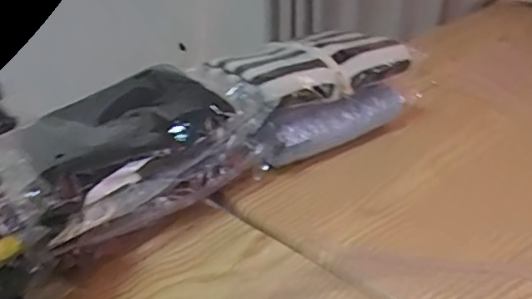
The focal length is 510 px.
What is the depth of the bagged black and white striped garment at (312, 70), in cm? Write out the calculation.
Edge pixels: (209, 88), (408, 47)
Real span ≈ 27.2 cm
Apparent span = √((408 − 209)² + (88 − 47)²) = 203 px
Distance = focal length × real span ÷ apparent span = 510 × 27.2 ÷ 203 = 68.3 cm
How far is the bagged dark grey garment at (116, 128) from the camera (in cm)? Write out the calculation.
Edge pixels: (36, 169), (210, 91)
Real span ≈ 19.9 cm
Apparent span = √((210 − 36)² + (169 − 91)²) = 191 px
Distance = focal length × real span ÷ apparent span = 510 × 19.9 ÷ 191 = 53.1 cm
